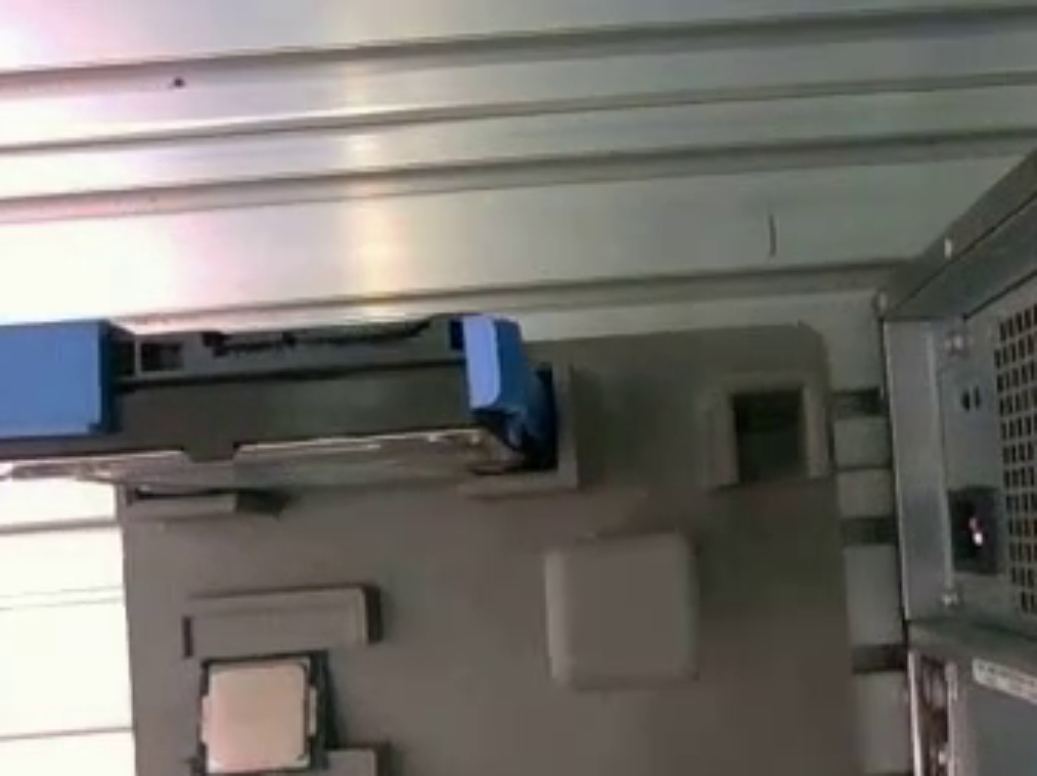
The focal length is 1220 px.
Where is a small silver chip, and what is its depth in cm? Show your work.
Location: (259, 706)
Edge pixels: (200, 717), (314, 717)
Span in the image = 314 − 200 = 114 px
Real span ≈ 3.4 cm
Distance = focal length × real span / span in the image = 1220 × 3.4 / 114 = 36.4 cm
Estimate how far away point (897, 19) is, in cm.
38.8
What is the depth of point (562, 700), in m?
0.37
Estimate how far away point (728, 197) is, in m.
0.38
